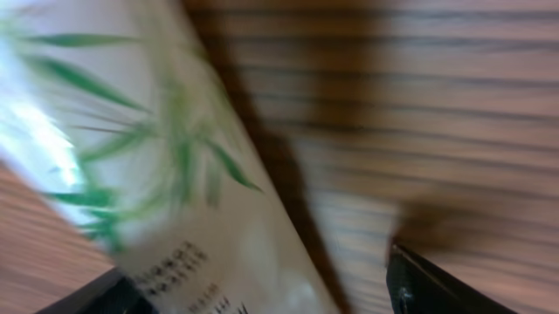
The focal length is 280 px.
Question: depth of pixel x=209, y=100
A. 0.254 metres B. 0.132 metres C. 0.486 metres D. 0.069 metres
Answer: D

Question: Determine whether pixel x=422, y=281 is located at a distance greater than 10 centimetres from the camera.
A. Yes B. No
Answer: B

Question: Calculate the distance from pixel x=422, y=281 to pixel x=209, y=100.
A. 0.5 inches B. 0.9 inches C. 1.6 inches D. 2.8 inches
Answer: D

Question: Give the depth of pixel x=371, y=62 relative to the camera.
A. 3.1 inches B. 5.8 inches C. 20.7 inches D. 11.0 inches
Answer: A

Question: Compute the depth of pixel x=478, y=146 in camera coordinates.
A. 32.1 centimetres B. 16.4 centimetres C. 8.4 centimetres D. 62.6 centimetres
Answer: C

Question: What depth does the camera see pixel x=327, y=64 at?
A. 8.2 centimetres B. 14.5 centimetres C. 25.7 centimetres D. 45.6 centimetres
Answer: A

